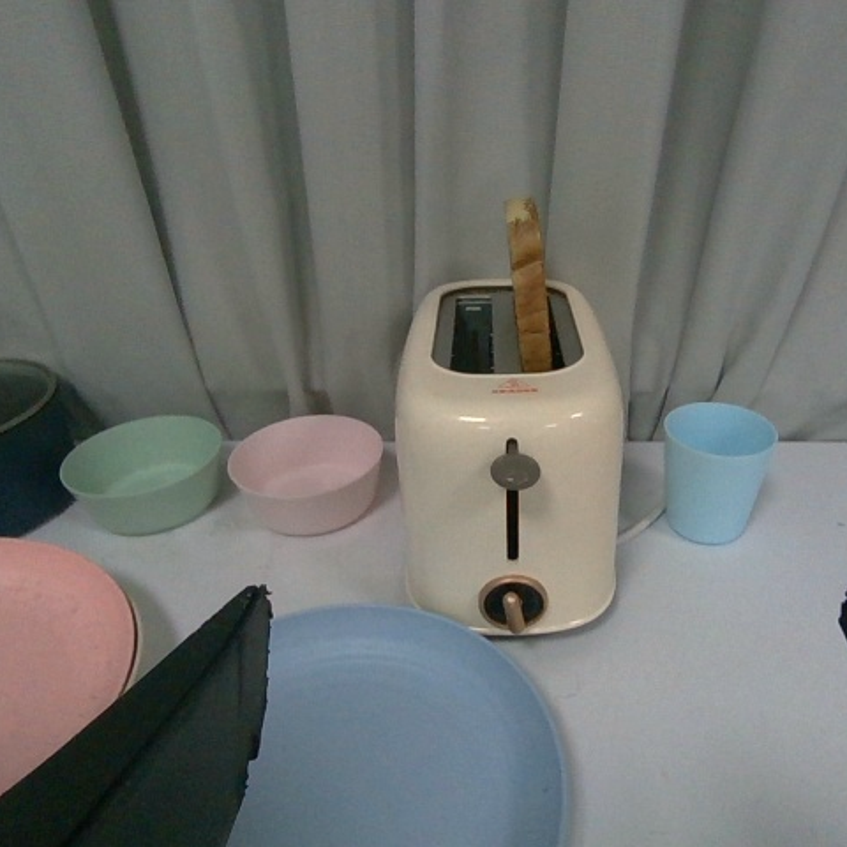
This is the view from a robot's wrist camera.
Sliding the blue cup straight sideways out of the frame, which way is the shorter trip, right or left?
Right.
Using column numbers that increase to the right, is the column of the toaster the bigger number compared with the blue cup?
No.
